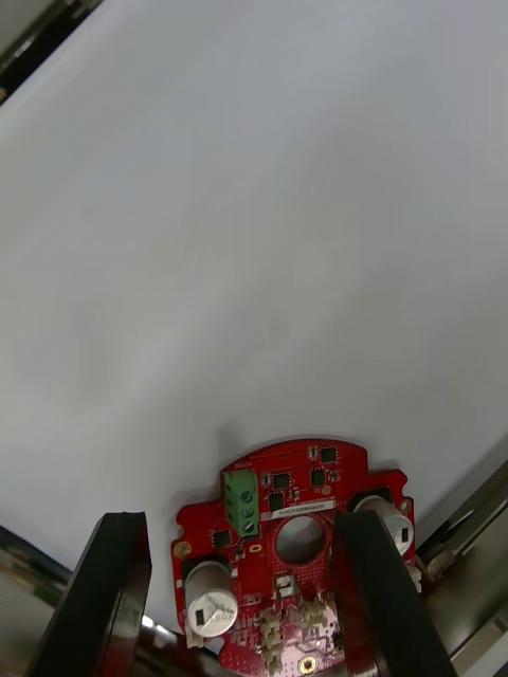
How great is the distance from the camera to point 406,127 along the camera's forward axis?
132 mm

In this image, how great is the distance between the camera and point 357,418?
5.89 inches

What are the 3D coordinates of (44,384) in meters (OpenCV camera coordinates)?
(-0.060, 0.017, 0.124)

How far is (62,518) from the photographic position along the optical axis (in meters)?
0.13

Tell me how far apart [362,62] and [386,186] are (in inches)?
1.47

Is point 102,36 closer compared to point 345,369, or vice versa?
point 102,36

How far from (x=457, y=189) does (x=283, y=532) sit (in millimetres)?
134

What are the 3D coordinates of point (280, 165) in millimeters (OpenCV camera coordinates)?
(11, -49, 126)

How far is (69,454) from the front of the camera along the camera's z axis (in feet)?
0.43

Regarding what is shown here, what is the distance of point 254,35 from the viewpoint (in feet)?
0.39

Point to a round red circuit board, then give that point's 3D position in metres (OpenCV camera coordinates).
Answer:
[290,550], at (0.017, 0.081, 0.151)

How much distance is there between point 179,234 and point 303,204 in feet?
0.13

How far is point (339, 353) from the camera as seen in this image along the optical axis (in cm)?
14.3

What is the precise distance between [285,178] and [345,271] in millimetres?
36

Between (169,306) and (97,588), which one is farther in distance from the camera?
(169,306)

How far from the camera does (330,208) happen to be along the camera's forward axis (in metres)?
0.13

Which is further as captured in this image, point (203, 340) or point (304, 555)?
point (304, 555)

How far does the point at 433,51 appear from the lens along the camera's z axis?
0.422ft
